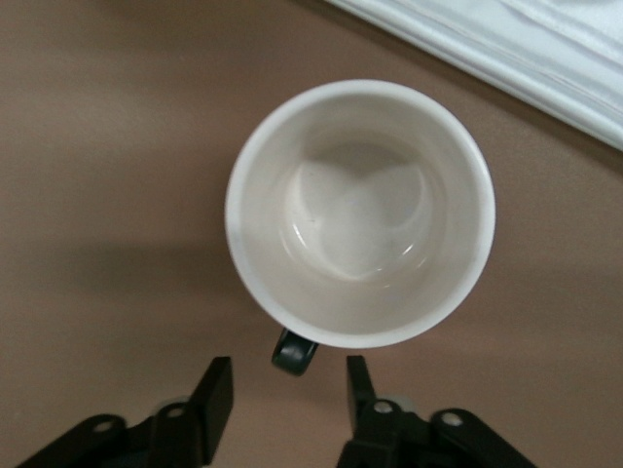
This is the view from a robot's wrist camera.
- How much do the fingers need to go left or right to get in line with the mug at pixel (x=360, y=209), in millimeters? Reply in plain English.
- With respect to the gripper tips, the lateral displacement of the mug at pixel (x=360, y=209) is 36 millimeters right.
- In the image, to point at the mug at pixel (x=360, y=209), up or down for the end effector? Reply in plain English.
- To be aimed dead at the mug at pixel (x=360, y=209), I should move in my camera view up.
- Along the approach direction, how far must the gripper still advance to reach the mug at pixel (x=360, y=209), in millimeters? Reply in plain English.
- Depth-wise, along the approach, the mug at pixel (x=360, y=209) lies in front of the fingers by 42 millimeters.
